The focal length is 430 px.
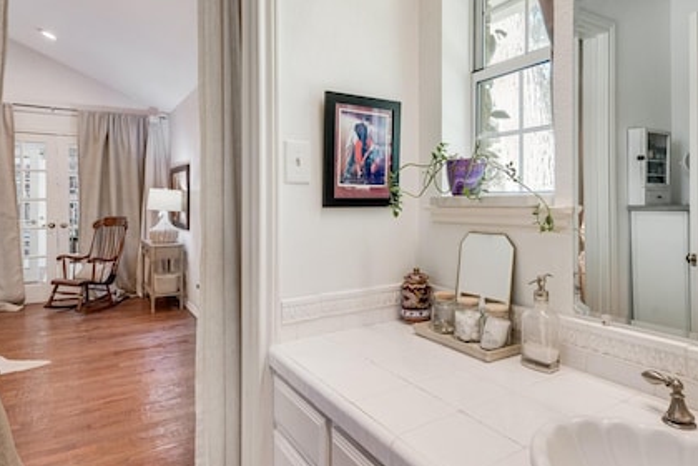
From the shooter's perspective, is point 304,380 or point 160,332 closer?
point 304,380

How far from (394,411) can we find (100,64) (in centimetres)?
572

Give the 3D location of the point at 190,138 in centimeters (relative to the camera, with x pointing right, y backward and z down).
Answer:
(-181, -509, -111)

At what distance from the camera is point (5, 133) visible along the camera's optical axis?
532 cm

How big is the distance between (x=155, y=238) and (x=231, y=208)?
4.11 meters

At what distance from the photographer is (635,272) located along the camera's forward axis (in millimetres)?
1014

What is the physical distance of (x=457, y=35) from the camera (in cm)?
158

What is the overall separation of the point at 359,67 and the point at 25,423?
2.71 metres

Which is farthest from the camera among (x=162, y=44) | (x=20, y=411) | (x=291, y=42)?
(x=162, y=44)

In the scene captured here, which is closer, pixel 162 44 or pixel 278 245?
pixel 278 245

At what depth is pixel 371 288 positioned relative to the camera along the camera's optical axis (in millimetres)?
1582

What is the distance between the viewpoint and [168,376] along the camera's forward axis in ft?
10.8

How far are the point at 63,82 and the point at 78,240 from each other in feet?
6.64

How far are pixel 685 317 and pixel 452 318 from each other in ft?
2.13

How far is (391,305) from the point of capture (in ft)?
5.33

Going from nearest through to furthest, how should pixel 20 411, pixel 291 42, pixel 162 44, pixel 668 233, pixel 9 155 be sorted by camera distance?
pixel 668 233
pixel 291 42
pixel 20 411
pixel 162 44
pixel 9 155

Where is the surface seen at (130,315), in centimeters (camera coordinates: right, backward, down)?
(-234, -503, 86)

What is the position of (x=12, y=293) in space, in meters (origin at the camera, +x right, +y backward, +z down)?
(-3.78, -5.36, 0.65)

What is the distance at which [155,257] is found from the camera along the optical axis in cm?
513

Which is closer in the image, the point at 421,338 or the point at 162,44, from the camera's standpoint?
the point at 421,338

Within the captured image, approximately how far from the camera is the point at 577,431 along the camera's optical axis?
0.82m

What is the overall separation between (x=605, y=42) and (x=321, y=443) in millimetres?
1245

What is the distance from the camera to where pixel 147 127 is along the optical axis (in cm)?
613
